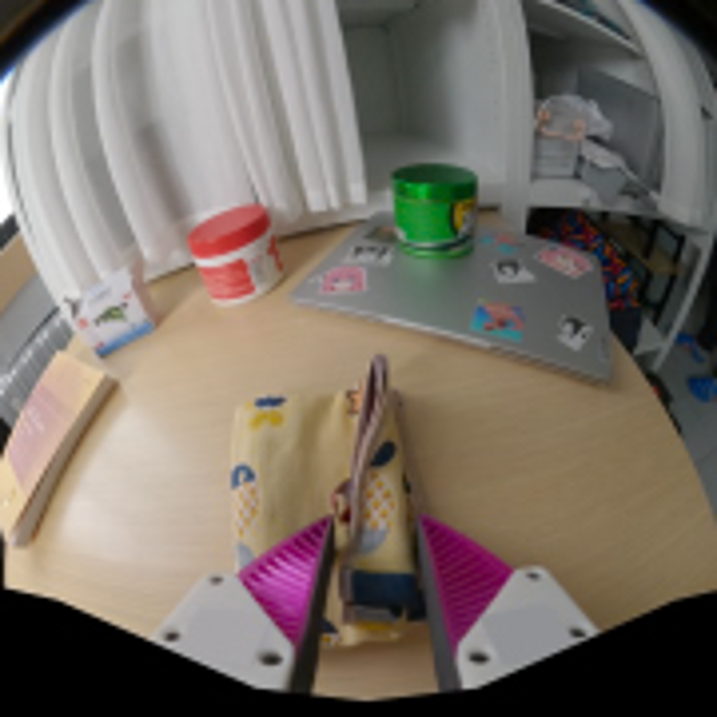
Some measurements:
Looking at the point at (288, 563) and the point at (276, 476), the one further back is the point at (276, 476).
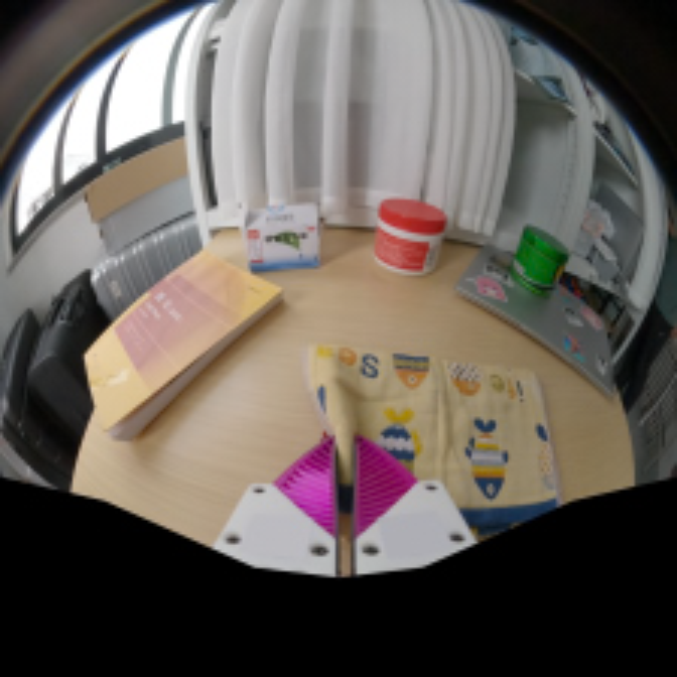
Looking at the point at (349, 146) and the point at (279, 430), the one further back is the point at (349, 146).
